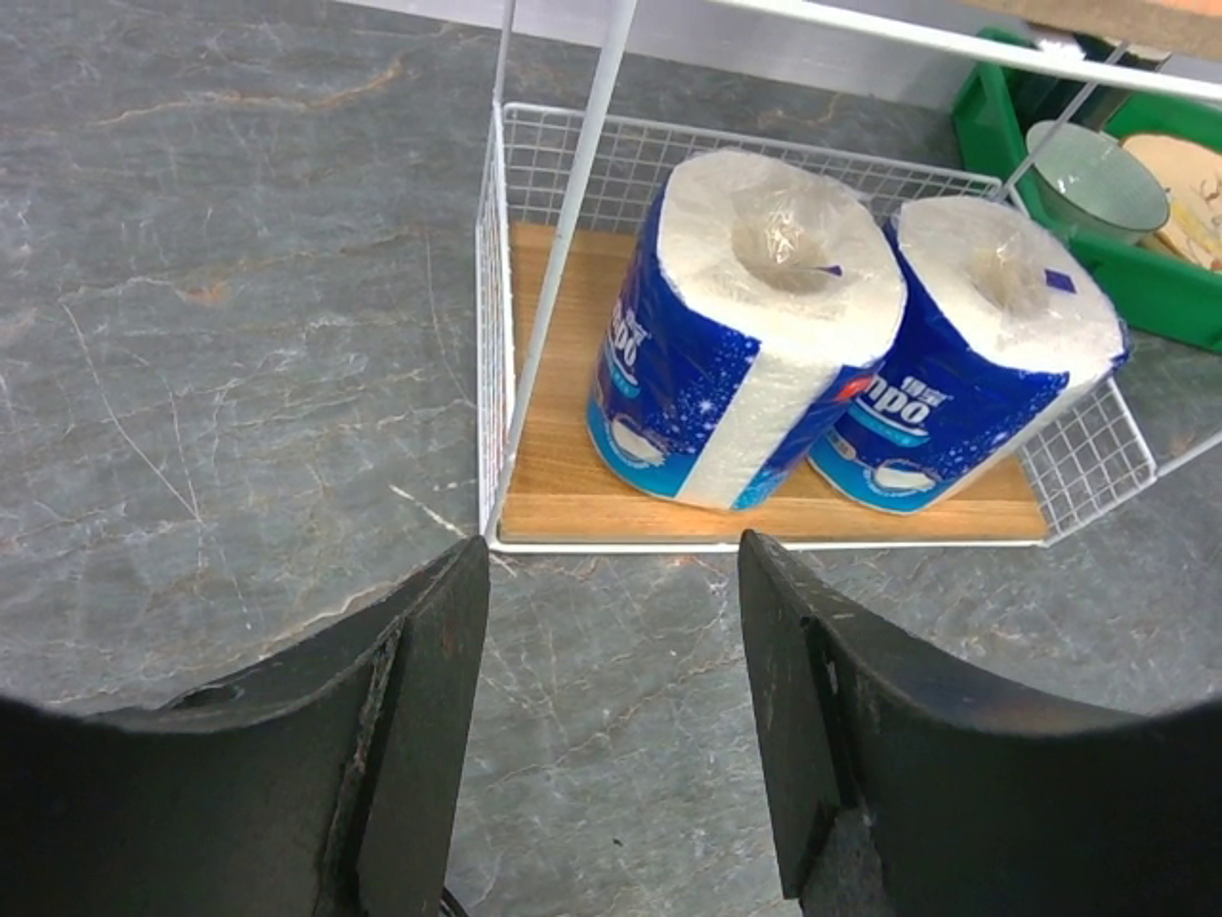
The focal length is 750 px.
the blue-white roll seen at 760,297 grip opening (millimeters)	97
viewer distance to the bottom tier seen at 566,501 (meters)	0.331
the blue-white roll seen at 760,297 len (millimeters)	144
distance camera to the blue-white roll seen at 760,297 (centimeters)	26.0
